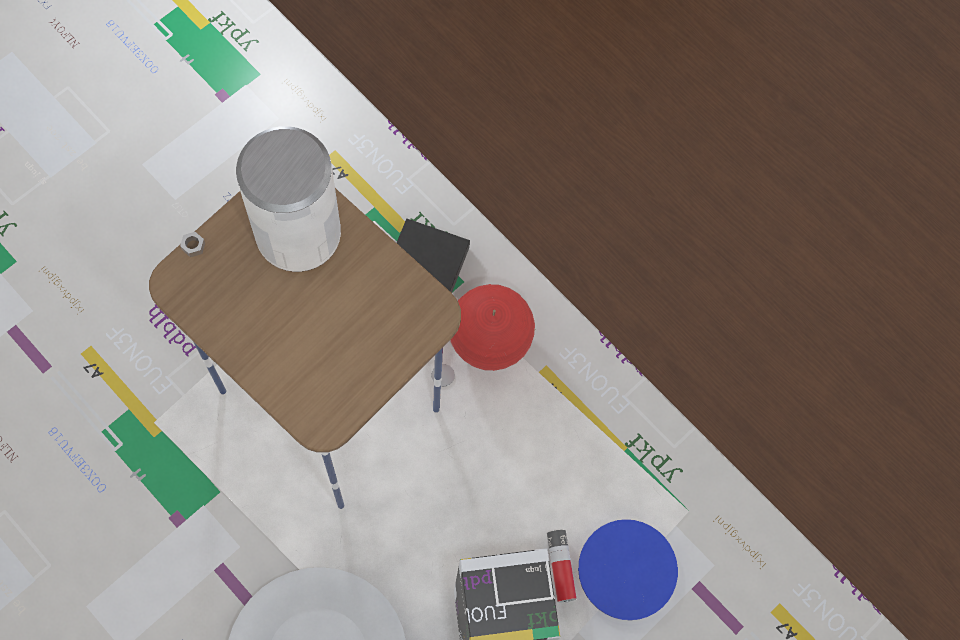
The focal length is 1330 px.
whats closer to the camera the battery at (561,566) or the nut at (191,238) The nearer one is the nut.
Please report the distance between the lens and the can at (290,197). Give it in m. That's 0.91 metres.
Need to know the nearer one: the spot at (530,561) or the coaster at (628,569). Pretty sure it's the spot at (530,561).
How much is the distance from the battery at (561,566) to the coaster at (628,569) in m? approx 0.07 metres
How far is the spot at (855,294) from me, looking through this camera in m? About 2.16 metres.
